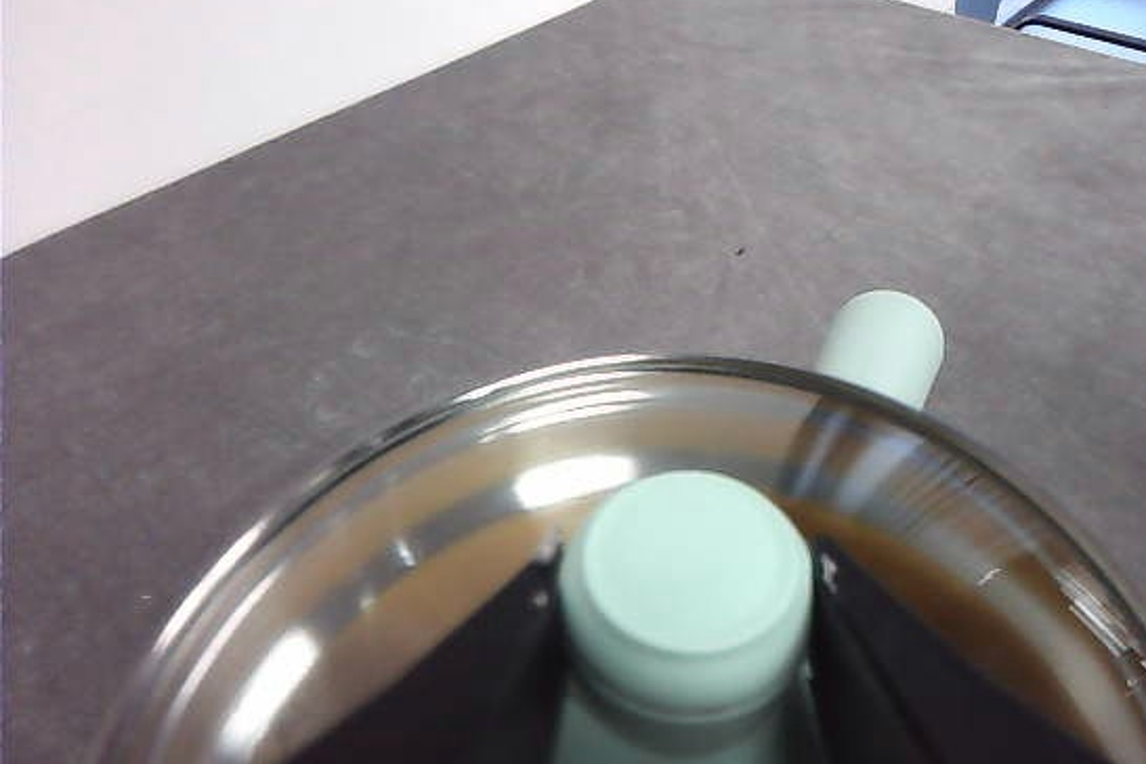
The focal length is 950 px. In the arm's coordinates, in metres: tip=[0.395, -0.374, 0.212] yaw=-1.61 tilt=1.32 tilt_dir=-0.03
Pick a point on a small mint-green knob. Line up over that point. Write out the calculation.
Small mint-green knob: pixel (687, 574)
Where the gripper would land: (695, 573)
Gap right in the picture ~ 0.000 m
Gap up in the picture ~ -0.013 m
Picture right, in the arm's axes = (cos(yaw), sin(yaw)) = (cos(-1.61), sin(-1.61)) = (-0.039, -0.999)
Picture up, in the arm's axes = (-sin(yaw), cos(yaw)) = (0.999, -0.039)
Move = gap right * picture right + gap up * picture up = 0.000 * (-0.039, -0.999) + (-0.013) * (0.999, -0.039) = (-0.013, 0.001) m
Goal = tip + move = (0.395, -0.374) + (-0.013, 0.001) = (0.382, -0.373) m
Length of the move = sqrt((-0.013)**2 + 0.001**2) = 0.013 m
Lined up before moving (within 0.02 m)? 0.013 < 0.02, so yes
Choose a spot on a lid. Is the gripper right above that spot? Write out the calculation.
Lid: pixel (347, 584)
Where the gripper would land: (695, 573)
Gap right in the picture ~ -0.061 m
Gap up in the picture ~ 0.028 m
Picture right, in the arm's axes = (cos(yaw), sin(yaw)) = (cos(-1.61), sin(-1.61)) = (-0.039, -0.999)
Picture up, in the arm's axes = (-sin(yaw), cos(yaw)) = (0.999, -0.039)
Move = gap right * picture right + gap up * picture up = -0.061 * (-0.039, -0.999) + 0.028 * (0.999, -0.039) = (0.030, 0.060) m
Goal = tip + move = (0.395, -0.374) + (0.030, 0.060) = (0.425, -0.314) m
Length of the move = sqrt(0.030**2 + 0.060**2) = 0.067 m
Lined up (within 0.02 m)? 0.067 >= 0.02, so no
